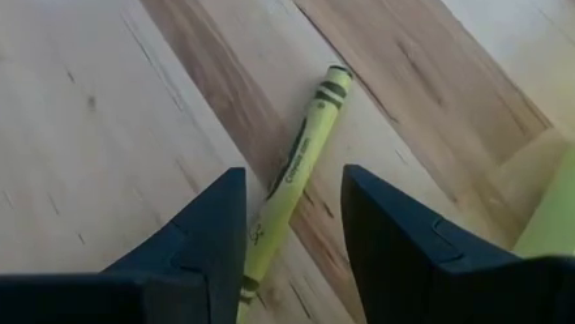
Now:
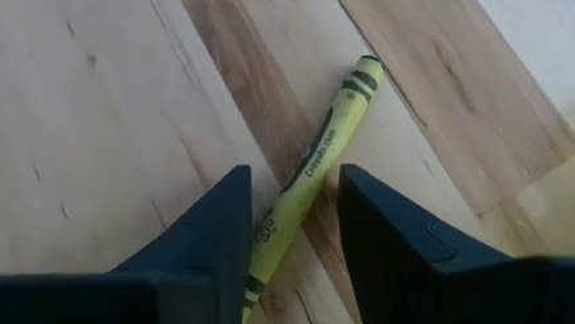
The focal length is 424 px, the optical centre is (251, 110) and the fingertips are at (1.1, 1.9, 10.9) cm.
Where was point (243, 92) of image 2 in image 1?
[227, 112]
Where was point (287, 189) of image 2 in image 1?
[271, 196]
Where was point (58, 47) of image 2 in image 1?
[60, 93]
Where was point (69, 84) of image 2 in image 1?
[78, 124]
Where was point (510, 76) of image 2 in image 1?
[474, 65]
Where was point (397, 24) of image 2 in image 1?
[360, 29]
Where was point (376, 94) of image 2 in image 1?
[346, 100]
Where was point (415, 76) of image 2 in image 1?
[382, 75]
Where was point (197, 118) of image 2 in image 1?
[190, 141]
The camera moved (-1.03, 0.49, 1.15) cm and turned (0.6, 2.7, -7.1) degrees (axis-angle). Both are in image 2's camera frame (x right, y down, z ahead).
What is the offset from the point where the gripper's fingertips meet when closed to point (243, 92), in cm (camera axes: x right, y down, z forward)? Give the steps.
Match in image 1: (227, 112)
Lens distortion: small
Without the rotation = (227, 112) rotated by (-0.6, -2.7, 7.1) degrees = (207, 112)
Shift in x = 207 - 243 = -36 px
Pixels from centre = 207 - 251 = -44 px
Depth = (focal length * move right - pixels from centre * move ahead) / shift = (424 * (-1.03) - (-44) * 1.15) / (-36) = (-436.72 - (-50.6)) / (-36) = -386.12 / (-36) = 10.7 cm
Right of the camera = (x - centre x) * depth / focal length = (243 - 251) * 10.7 / 424 = -0.2 cm
Down from the camera = (y - centre y) * depth / focal length = (92 - 110) * 10.7 / 424 = -0.5 cm
From the fingertips = (right, down, depth) - fingertips = (-0.2, -0.5, 10.7) - (1.1, 1.9, 10.9) = (-1.3, -2.4, -0.2) cm
Between the fingers? no
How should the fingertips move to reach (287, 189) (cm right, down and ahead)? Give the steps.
Match in image 1: (271, 196)
Lens distortion: small
Without the rotation = (271, 196) rotated by (-0.6, -2.7, 7.1) degrees = (240, 201)
Shift in x = 240 - 287 = -47 px
Pixels from centre = 240 - 251 = -11 px
Depth = (focal length * move right - pixels from centre * move ahead) / shift = (424 * (-1.03) - (-11) * 1.15) / (-47) = (-436.72 - (-12.65)) / (-47) = -424.07 / (-47) = 9.0 cm
Right of the camera = (x - centre x) * depth / focal length = (287 - 251) * 9.0 / 424 = 0.8 cm
Down from the camera = (y - centre y) * depth / focal length = (189 - 110) * 9.0 / 424 = 1.7 cm
From the fingertips = (right, down, depth) - fingertips = (0.8, 1.7, 9.0) - (1.1, 1.9, 10.9) = (-0.3, -0.2, -1.9) cm
Between the fingers? yes
